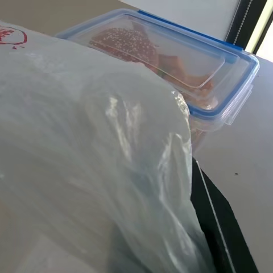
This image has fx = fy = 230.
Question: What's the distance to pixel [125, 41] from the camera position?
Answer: That's 0.271 m.

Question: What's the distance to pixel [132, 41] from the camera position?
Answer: That's 0.272 m.

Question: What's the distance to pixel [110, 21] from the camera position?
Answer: That's 0.297 m.

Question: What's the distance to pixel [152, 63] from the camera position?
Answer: That's 0.246 m.

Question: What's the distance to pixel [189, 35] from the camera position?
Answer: That's 0.290 m.

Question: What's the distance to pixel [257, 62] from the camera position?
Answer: That's 0.265 m.

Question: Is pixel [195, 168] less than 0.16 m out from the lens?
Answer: Yes

